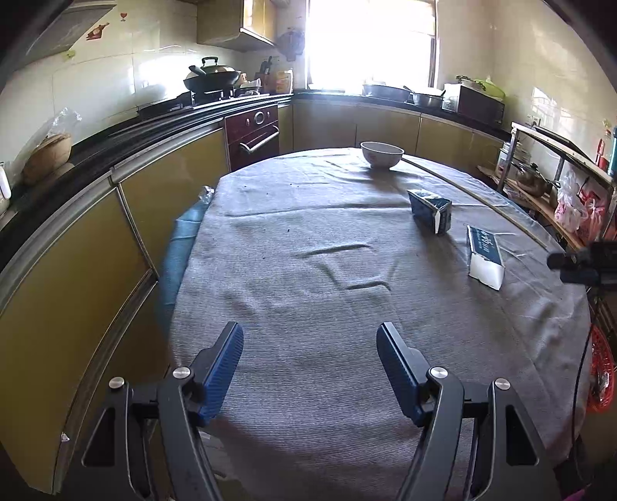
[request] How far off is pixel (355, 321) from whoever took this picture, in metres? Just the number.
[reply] 0.230
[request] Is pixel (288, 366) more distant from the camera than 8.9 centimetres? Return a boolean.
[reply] True
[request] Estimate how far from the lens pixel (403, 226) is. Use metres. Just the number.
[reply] 0.362
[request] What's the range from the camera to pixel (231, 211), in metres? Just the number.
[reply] 0.387
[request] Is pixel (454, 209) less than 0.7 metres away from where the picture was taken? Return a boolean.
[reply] True
